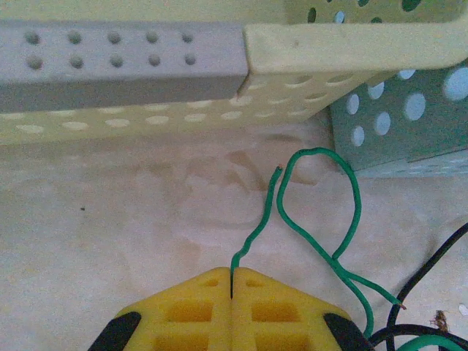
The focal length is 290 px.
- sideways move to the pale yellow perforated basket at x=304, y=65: right: 1.4 centimeters
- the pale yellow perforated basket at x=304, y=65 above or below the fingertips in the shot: above
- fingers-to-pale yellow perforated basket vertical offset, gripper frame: up: 6.7 centimeters
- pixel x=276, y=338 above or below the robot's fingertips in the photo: below
